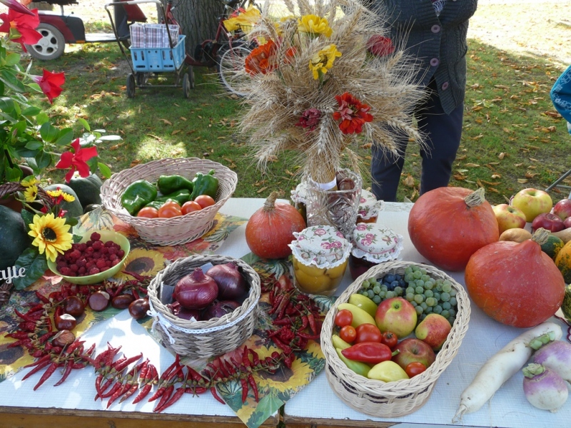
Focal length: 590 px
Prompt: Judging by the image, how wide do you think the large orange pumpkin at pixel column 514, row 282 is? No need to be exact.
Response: Close to 0.21 meters.

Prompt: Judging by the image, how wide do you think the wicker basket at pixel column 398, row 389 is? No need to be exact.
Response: Close to 0.29 meters.

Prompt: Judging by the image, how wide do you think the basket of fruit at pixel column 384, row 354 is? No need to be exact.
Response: Close to 0.31 meters.

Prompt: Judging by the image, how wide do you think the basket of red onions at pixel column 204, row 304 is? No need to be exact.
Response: Close to 0.22 meters.

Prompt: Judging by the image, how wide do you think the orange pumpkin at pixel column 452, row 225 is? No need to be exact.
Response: Close to 0.20 meters.

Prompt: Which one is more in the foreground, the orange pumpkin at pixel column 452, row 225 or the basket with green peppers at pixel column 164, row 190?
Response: The orange pumpkin is the nearer one.

